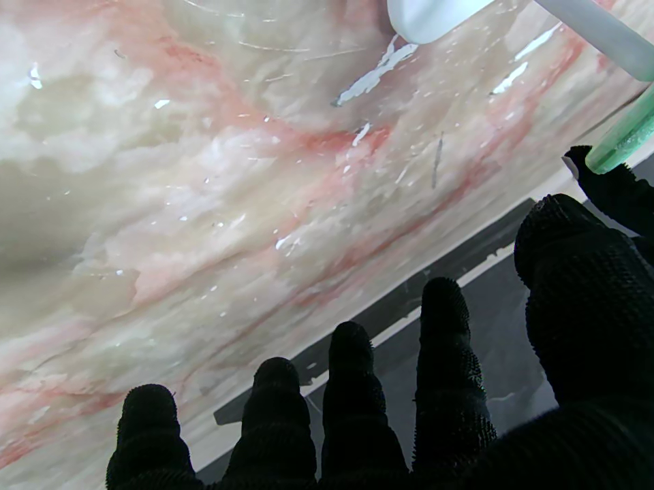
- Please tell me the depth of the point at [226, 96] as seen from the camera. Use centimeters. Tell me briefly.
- I'd estimate 15.5cm.
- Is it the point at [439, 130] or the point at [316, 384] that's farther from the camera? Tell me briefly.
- The more distant is the point at [316, 384].
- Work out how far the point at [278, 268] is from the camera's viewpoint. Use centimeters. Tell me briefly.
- 32.0cm.
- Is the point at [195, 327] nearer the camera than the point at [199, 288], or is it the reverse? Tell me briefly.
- The point at [199, 288].
